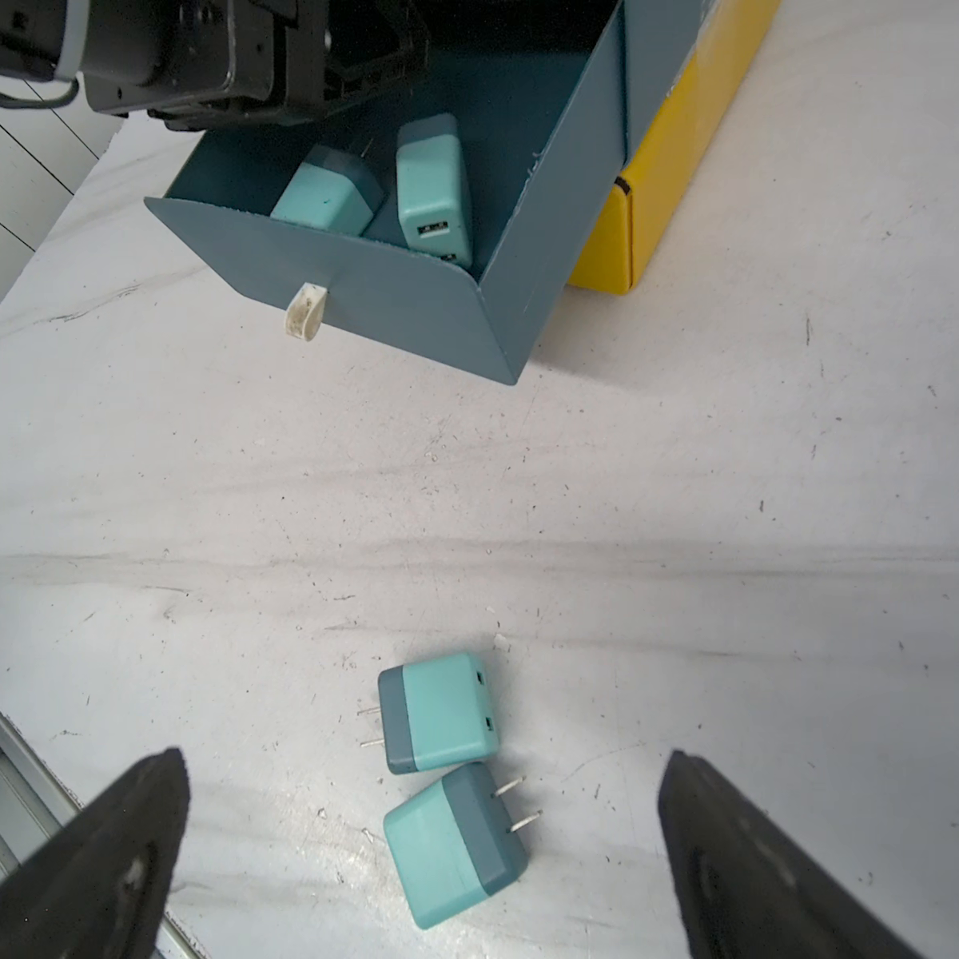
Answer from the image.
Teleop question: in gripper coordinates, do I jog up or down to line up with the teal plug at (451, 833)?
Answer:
down
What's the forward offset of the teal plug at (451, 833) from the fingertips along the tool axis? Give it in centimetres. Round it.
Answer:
7 centimetres
